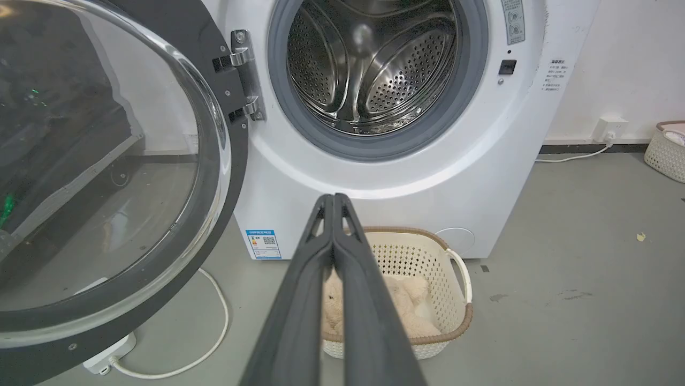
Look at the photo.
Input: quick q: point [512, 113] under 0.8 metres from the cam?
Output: Yes
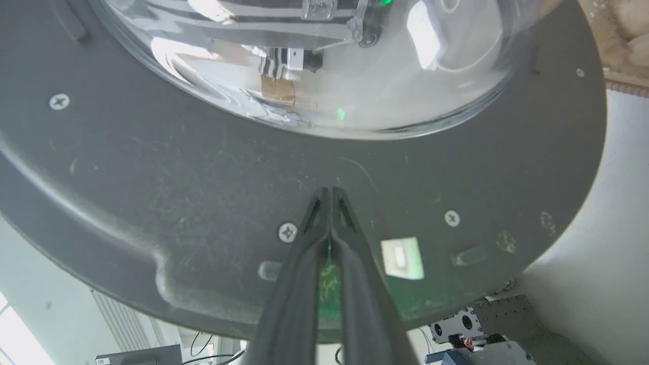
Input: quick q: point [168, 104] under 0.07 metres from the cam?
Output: No
